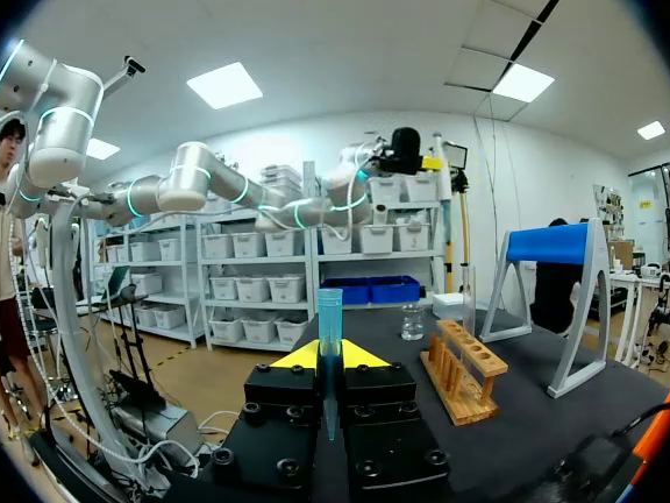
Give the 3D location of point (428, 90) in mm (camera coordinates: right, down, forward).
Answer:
(998, -1707, 2057)

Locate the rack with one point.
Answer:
(463, 372)

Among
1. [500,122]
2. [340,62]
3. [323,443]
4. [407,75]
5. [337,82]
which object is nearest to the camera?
[323,443]

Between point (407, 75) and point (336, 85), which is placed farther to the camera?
point (336, 85)

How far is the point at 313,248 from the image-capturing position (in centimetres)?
210.2

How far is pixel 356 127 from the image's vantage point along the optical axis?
2.59 m

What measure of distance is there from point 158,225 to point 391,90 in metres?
3.00

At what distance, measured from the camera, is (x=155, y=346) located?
6.921 ft

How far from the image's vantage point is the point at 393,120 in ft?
8.33

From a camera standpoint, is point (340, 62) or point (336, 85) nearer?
point (340, 62)

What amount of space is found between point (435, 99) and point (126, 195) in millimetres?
2892

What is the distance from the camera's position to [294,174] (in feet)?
7.58

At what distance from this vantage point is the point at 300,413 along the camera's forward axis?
2.82 inches

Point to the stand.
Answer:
[592, 287]

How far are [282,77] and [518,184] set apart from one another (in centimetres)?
296.1

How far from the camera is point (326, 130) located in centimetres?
262.7

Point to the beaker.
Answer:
(414,321)

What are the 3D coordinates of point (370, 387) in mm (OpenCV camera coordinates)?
(13, 48, 77)

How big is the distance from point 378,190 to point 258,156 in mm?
1573

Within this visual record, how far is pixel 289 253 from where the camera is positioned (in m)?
2.18
